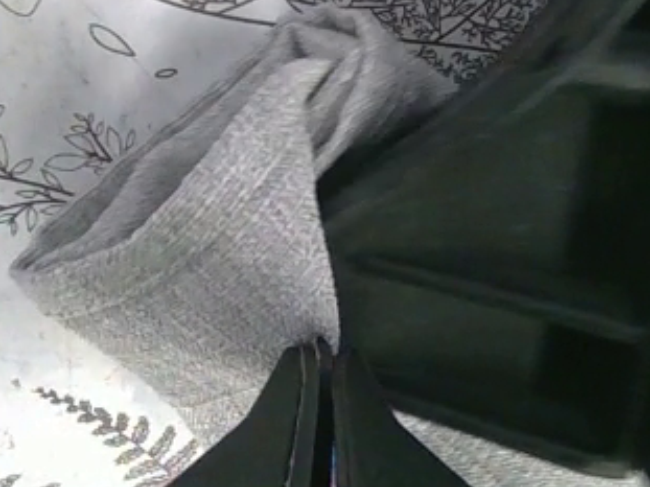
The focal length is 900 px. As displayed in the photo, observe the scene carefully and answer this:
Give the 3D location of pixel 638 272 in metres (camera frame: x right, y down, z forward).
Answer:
(0.048, 0.004, 0.136)

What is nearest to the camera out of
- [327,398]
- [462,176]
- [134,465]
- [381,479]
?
[381,479]

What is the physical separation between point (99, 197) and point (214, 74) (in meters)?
0.03

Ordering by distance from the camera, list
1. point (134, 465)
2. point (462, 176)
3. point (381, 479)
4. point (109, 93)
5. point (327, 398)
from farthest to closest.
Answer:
point (134, 465)
point (109, 93)
point (462, 176)
point (327, 398)
point (381, 479)

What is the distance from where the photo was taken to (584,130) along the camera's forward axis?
0.14 metres

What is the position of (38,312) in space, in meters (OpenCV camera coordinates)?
(-0.054, 0.013, 0.170)

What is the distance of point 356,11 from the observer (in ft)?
0.56

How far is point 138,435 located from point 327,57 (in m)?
0.09

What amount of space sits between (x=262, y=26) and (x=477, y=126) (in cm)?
5.3

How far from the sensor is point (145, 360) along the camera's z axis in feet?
0.53

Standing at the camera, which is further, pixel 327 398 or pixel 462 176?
pixel 462 176

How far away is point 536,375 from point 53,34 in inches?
4.01

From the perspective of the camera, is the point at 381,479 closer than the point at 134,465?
Yes

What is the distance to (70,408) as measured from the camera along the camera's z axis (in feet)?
0.58

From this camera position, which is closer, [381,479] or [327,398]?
[381,479]

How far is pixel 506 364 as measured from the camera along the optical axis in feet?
0.50

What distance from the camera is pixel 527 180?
0.464 feet

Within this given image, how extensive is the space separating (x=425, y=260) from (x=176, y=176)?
0.151 ft

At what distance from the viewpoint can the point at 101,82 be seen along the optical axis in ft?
0.53

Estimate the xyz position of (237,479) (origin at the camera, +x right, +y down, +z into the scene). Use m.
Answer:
(-0.009, 0.023, 0.088)

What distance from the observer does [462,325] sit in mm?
151

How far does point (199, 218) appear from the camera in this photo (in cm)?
14.3

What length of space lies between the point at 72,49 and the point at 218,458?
92 millimetres
